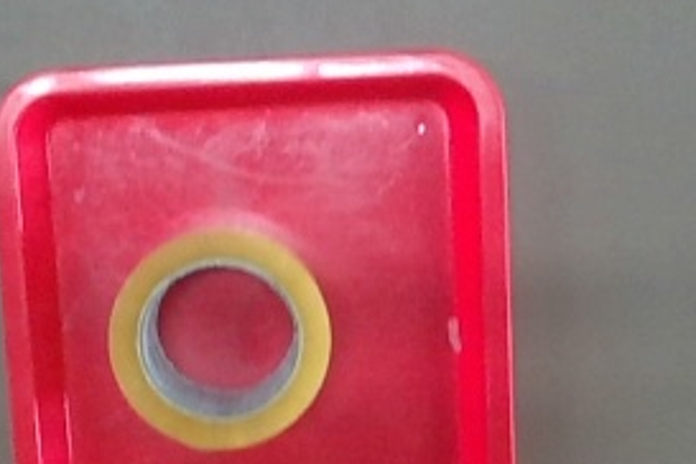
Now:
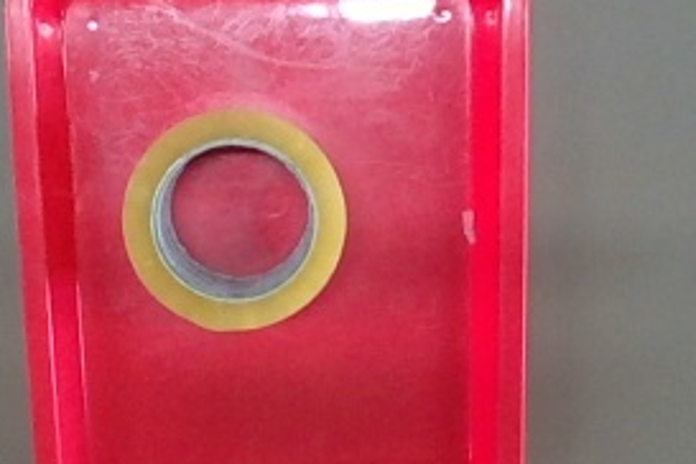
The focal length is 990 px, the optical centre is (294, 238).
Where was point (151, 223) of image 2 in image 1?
[137, 343]
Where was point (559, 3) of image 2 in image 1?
[535, 114]
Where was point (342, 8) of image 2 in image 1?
[322, 125]
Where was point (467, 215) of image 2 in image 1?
[452, 323]
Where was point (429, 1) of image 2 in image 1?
[407, 115]
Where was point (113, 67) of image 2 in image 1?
[98, 187]
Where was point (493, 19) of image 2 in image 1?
[470, 130]
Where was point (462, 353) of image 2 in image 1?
[453, 460]
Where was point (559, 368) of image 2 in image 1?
out of view
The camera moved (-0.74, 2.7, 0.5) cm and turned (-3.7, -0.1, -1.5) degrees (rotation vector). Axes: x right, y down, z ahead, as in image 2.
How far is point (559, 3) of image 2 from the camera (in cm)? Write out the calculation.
In image 1: (535, 114)
Lens distortion: small
With the camera's turn undone = (535, 114) rotated by (3.7, 0.1, 1.5) degrees = (543, 55)
Shift in y = 55 - 3 = 52 px
Pixels from centre = 55 - 238 = -183 px
Depth = (focal length * move down - pixels from centre * move ahead) / shift = (990 * 2.7 - (-183) * 0.5) / 52 = (2673 - (-91.5)) / 52 = 2764.5 / 52 = 53.2 cm
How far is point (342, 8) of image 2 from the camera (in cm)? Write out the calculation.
In image 1: (322, 125)
Lens distortion: small
With the camera's turn undone = (322, 125) rotated by (3.7, 0.1, 1.5) degrees = (328, 60)
Shift in y = 60 - 8 = 52 px
Pixels from centre = 60 - 238 = -178 px
Depth = (focal length * move down - pixels from centre * move ahead) / shift = (990 * 2.7 - (-178) * 0.5) / 52 = (2673 - (-89)) / 52 = 2762 / 52 = 53.1 cm
